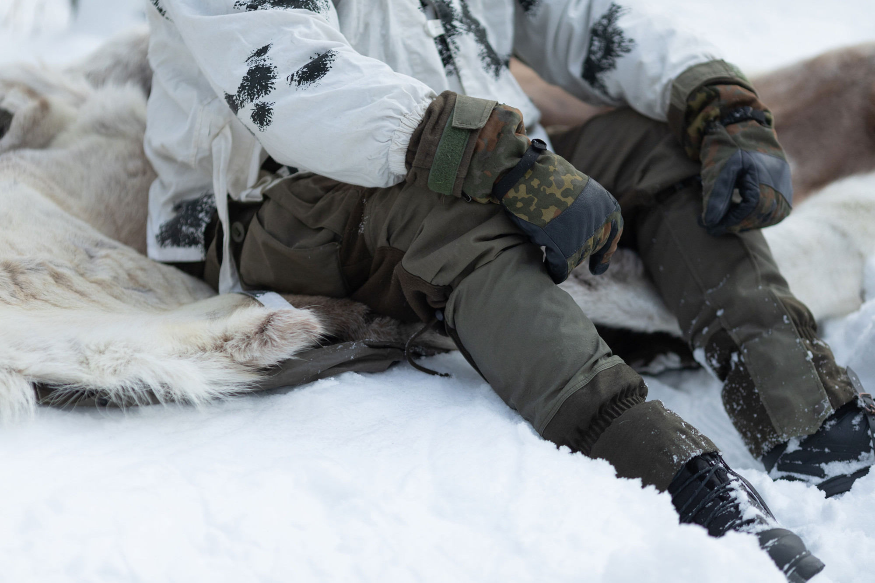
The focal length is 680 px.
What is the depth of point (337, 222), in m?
0.931
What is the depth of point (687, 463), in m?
0.748
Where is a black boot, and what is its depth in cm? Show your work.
Pixel: (736, 513)
Opposite edges: (680, 469), (817, 572)
Span in the image = √((817 - 680)² + (572 - 469)²) = 171 px
Physical span ≈ 18.1 cm
Depth = focal length · physical span / span in the image = 680 · 18.1 / 171 = 72.0 cm
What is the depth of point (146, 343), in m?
0.793
